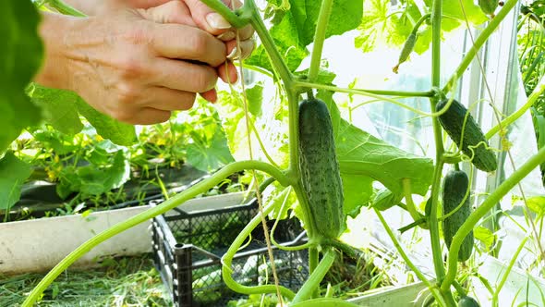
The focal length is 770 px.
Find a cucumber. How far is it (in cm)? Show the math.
Location: (320, 168)
Endpoints: (309, 100), (330, 237)
Size in the image = √((330 − 309)² + (237 − 100)²) = 139 px
True size ≈ 11.0 cm
Distance from the camera = focal length × true size / size in the image = 770 × 11.0 / 139 = 60.9 cm
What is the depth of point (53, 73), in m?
0.598
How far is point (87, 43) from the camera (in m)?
0.565
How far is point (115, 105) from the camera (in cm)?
60.7
